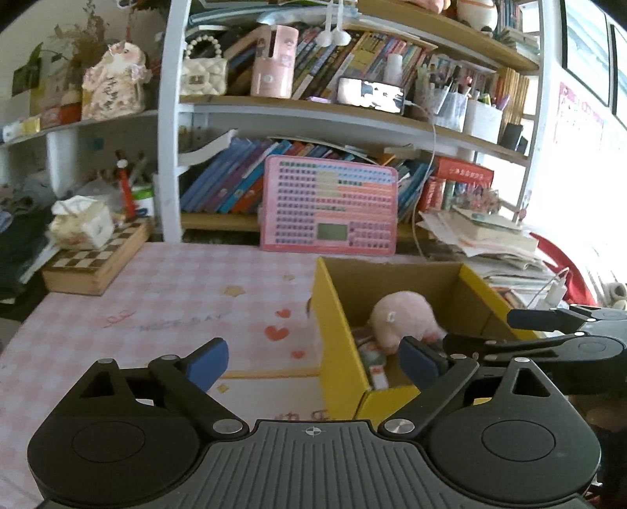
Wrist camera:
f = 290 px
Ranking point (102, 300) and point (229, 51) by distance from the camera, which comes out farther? It's point (229, 51).
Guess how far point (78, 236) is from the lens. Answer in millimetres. The depth is 417 millimetres.
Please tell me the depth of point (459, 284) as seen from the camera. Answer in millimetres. Maybe 424 millimetres.
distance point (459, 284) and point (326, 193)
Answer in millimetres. My estimate is 359 millimetres.
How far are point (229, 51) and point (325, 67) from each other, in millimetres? I get 223 millimetres.
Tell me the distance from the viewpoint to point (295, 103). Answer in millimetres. I'd estimate 542 millimetres.
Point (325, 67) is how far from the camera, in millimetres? Roughly 563 millimetres.
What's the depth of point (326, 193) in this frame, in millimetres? Maybe 647 millimetres.
